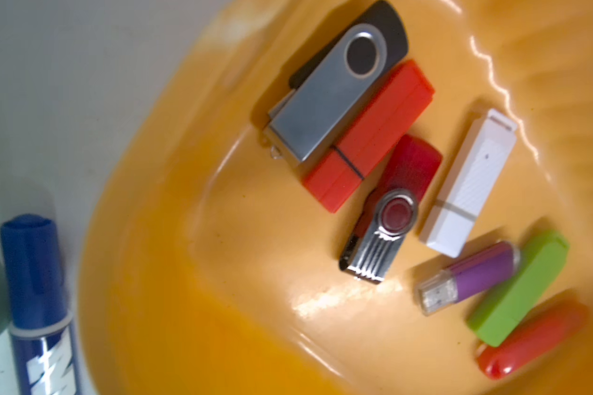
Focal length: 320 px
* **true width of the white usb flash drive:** 0.017 m
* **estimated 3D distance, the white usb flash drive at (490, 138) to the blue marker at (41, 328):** 0.167 m
